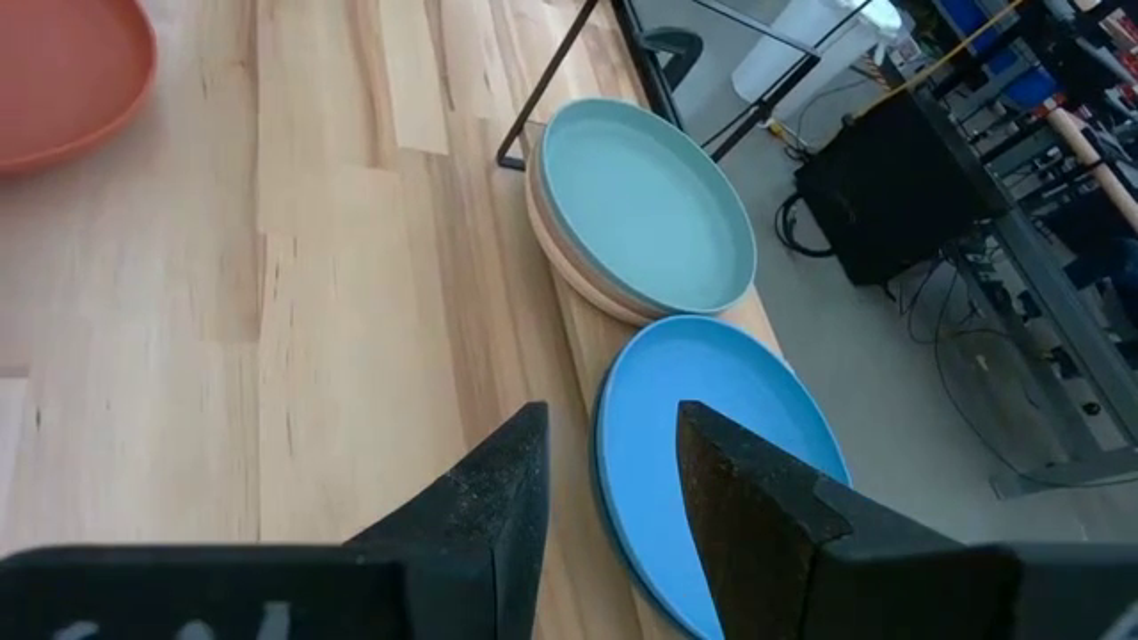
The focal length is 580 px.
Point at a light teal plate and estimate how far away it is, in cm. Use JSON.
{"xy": [649, 212], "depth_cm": 46.3}
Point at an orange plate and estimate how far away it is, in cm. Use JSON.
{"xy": [77, 43], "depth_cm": 33.5}
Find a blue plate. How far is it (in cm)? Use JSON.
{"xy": [689, 358], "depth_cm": 38.5}
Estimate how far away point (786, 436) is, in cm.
39.1
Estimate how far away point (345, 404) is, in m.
0.328
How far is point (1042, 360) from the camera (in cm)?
270.5
